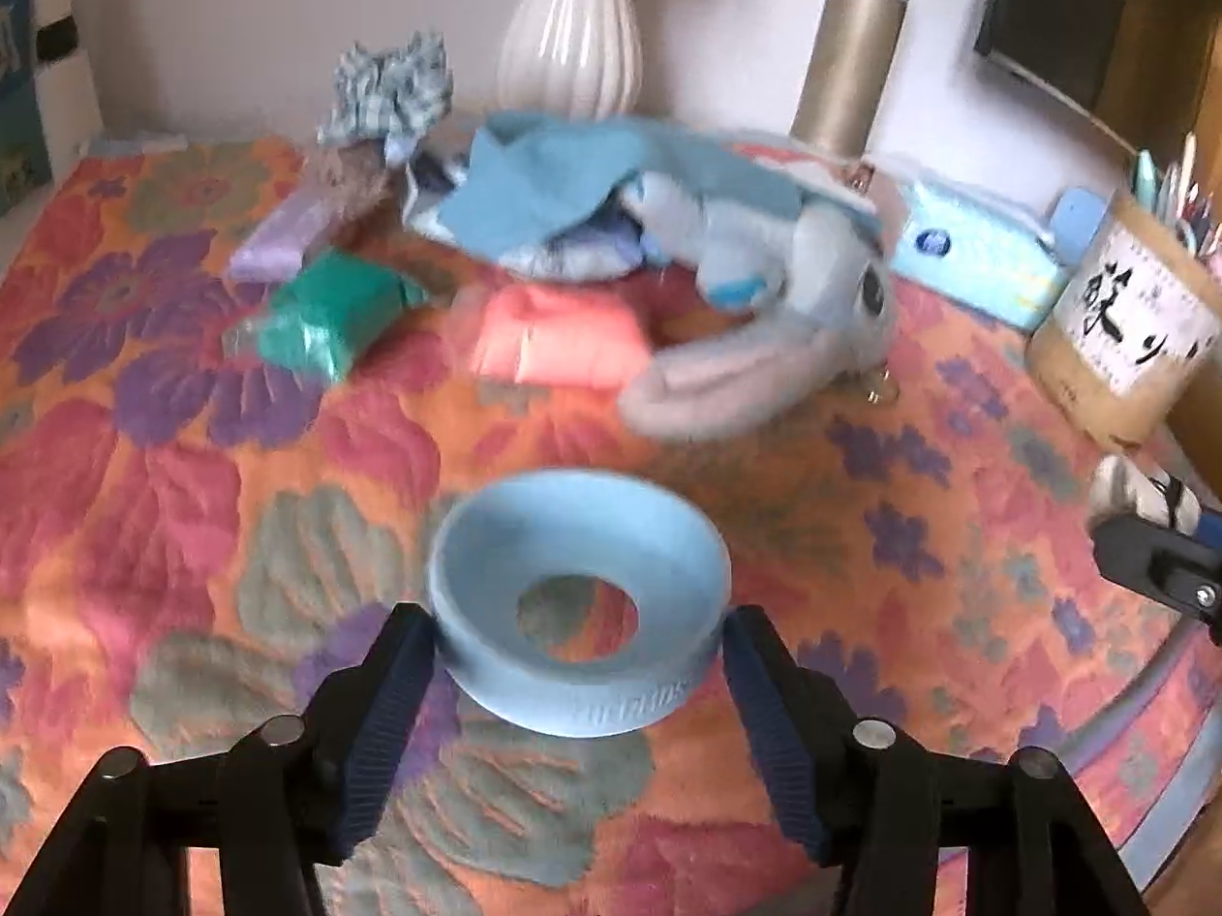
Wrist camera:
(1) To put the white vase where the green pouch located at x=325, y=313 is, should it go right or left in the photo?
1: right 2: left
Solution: 2
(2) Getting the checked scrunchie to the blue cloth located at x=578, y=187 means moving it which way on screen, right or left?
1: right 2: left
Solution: 1
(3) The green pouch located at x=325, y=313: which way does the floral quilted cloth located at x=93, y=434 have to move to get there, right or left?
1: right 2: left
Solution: 1
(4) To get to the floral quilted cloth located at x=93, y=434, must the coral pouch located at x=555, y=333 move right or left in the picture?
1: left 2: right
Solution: 1
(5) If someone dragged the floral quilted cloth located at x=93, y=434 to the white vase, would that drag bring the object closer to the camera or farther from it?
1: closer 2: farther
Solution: 2
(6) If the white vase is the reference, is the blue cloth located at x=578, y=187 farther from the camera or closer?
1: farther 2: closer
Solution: 2
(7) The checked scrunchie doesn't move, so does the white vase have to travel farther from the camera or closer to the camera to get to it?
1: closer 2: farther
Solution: 1
